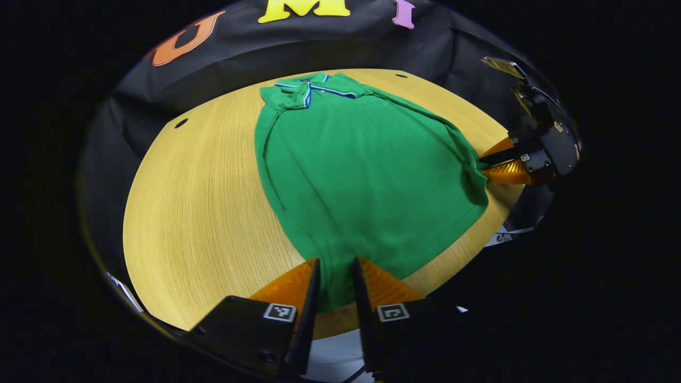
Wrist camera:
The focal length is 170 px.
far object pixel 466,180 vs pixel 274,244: Pixel 466,180.
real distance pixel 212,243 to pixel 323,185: 13.5 centimetres.
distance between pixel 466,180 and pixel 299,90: 37.4 centimetres.
